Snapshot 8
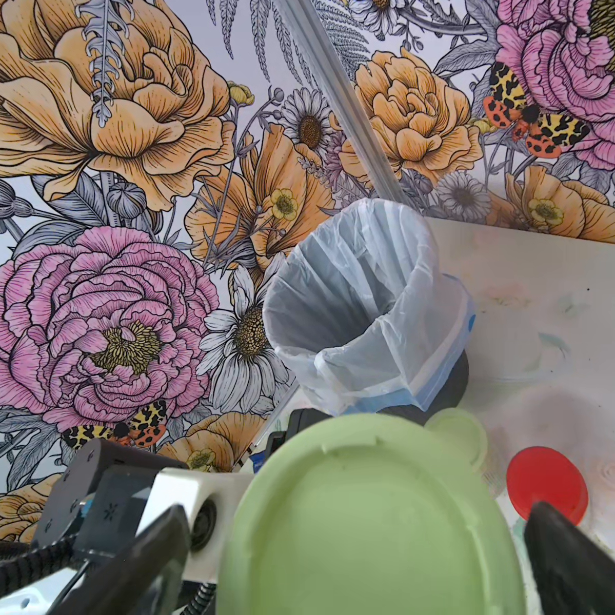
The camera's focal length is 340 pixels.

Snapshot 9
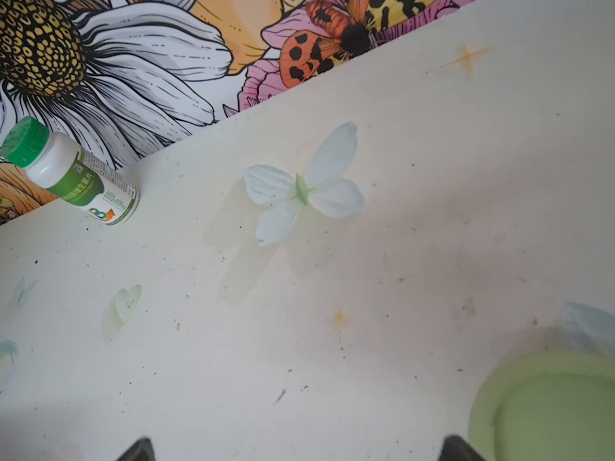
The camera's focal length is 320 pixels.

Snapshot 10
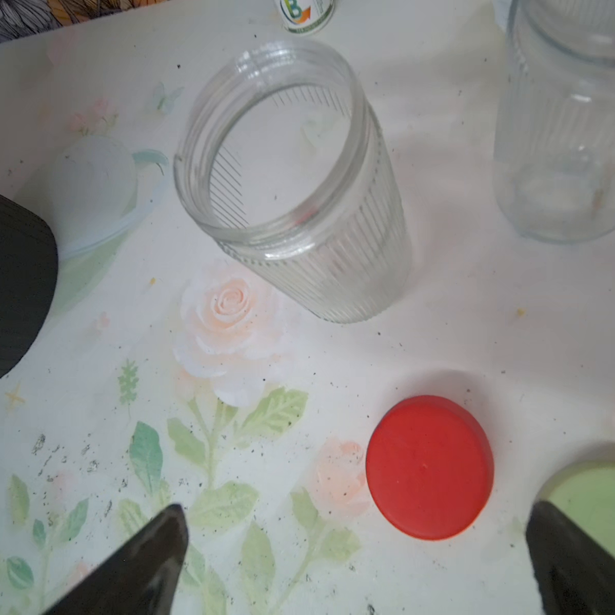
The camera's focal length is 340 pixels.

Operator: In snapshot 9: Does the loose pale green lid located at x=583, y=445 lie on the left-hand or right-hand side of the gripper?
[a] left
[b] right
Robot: b
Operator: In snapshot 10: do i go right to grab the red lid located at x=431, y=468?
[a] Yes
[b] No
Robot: a
